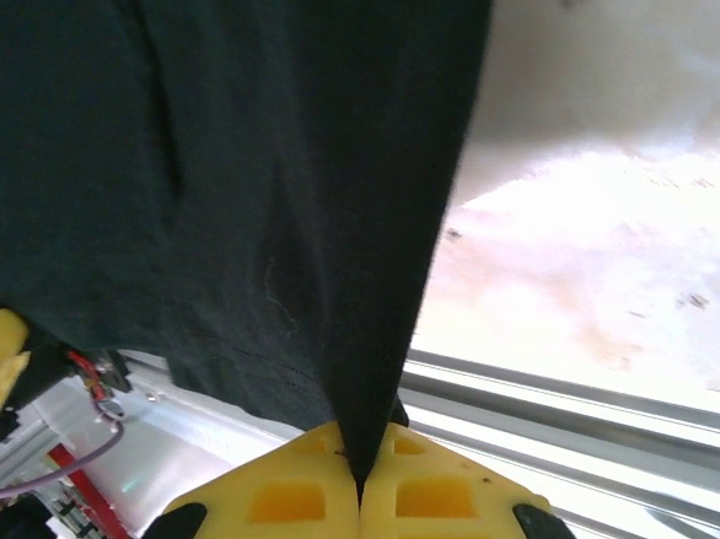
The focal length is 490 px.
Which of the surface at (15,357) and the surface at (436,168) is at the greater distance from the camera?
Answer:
Of the surface at (15,357) and the surface at (436,168), the one sitting further away is the surface at (15,357).
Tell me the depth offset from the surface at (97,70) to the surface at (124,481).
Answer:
Depth-wise, the surface at (124,481) exceeds the surface at (97,70) by 455 mm.
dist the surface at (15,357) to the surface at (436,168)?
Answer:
The segment joining the surface at (15,357) and the surface at (436,168) has a length of 216 mm.
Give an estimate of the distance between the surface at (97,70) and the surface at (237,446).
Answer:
The distance from the surface at (97,70) to the surface at (237,446) is 272 mm.
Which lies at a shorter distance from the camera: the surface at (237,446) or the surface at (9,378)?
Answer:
In the comparison between the surface at (237,446) and the surface at (9,378), the closer to the camera is the surface at (9,378).
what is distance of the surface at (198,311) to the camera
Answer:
Relative to the camera, the surface at (198,311) sits at a depth of 264 mm.
